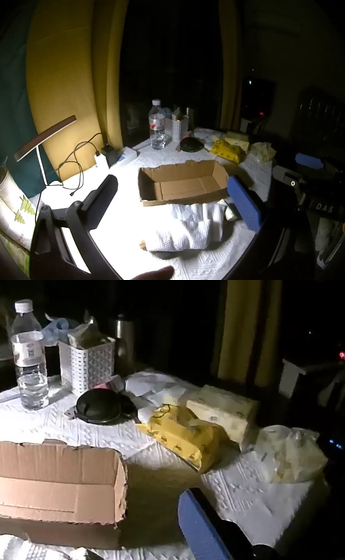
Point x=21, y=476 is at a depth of 0.408 m.
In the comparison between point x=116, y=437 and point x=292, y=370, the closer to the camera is point x=116, y=437.
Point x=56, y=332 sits 0.598 m from the camera.
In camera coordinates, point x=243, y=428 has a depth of 0.523 m.
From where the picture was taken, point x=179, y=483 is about 0.475 m away.
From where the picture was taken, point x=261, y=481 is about 0.506 m away.
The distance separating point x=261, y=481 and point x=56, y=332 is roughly 0.514 m.
